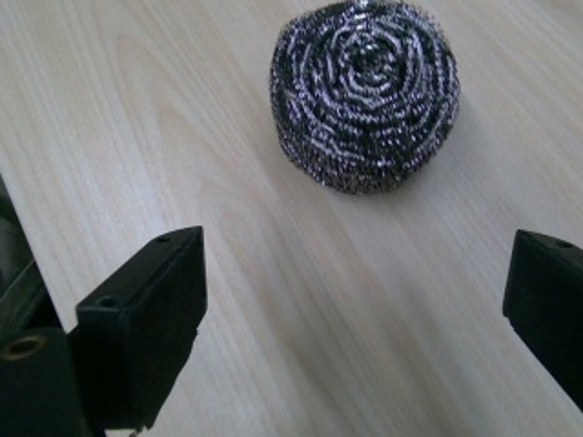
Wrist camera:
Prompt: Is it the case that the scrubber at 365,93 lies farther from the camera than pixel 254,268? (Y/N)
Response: N.

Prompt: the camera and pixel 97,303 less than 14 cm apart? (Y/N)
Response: Y.

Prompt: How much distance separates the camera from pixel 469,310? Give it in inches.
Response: 5.2 in.

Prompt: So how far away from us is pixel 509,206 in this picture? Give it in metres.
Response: 0.138 m.

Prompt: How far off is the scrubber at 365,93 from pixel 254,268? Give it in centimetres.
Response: 7.2 cm.

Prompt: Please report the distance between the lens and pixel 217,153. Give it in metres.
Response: 0.157 m.

